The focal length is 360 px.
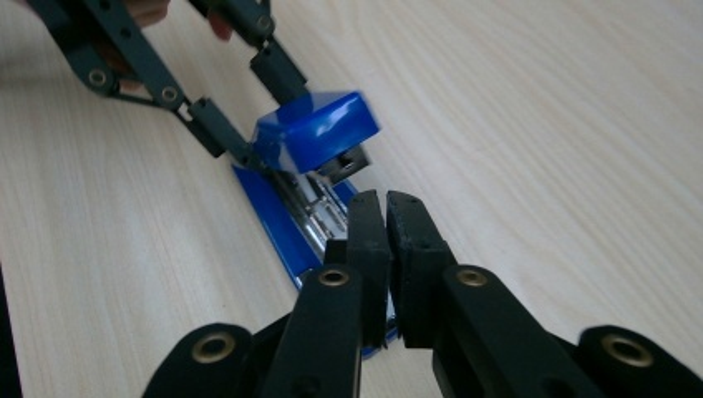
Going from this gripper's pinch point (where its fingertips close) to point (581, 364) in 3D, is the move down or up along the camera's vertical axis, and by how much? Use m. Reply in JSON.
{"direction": "down", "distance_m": 0.019}

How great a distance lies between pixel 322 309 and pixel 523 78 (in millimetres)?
247

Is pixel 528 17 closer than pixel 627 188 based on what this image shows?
No

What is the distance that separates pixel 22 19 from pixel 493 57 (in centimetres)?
33.9

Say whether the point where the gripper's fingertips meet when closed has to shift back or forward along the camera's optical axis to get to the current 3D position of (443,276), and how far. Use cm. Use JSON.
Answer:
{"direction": "back", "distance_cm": 3.9}

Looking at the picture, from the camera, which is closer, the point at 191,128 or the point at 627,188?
the point at 191,128

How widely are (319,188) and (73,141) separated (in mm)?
161

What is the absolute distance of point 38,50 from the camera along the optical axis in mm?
247

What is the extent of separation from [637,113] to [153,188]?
1.028 ft

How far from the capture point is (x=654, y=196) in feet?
0.706

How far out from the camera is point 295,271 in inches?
7.07

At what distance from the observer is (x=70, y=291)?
18.5 centimetres

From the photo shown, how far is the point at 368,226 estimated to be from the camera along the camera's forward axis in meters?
0.087

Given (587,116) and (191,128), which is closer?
(191,128)

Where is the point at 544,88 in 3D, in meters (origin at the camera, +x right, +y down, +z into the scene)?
(0.134, -0.077, 0.246)

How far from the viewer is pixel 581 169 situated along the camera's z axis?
0.221 metres

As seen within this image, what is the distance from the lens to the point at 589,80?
0.820 feet

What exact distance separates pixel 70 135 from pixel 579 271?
12.26 inches

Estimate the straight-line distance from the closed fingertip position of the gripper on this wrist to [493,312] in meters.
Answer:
0.054

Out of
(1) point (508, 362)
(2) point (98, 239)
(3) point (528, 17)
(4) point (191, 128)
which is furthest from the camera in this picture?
(3) point (528, 17)

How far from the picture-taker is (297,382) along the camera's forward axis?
4.9cm

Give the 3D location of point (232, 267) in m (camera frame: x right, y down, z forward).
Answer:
(-0.062, 0.036, 0.192)

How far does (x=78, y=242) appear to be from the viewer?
195 millimetres

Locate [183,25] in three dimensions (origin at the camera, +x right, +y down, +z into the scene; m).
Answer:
(-0.121, -0.127, 0.260)

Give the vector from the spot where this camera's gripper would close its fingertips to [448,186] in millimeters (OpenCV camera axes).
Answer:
(50, -16, 102)

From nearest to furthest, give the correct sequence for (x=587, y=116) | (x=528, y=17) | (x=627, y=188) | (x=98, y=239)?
(x=98, y=239) → (x=627, y=188) → (x=587, y=116) → (x=528, y=17)

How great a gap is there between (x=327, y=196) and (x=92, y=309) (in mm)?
133
